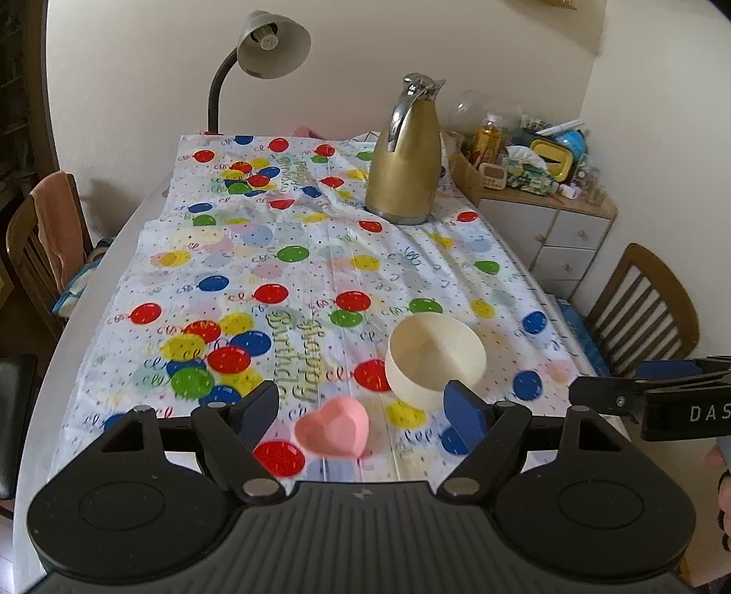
Held up as a printed transparency and seen from its printed side, which side of the desk lamp would the gold thermos jug be on, left or right? Answer in JSON. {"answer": "right"}
If a robot asked for the rightmost of the gold thermos jug and the desk lamp picked the gold thermos jug, did it make a mistake? Answer in JSON. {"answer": "no"}
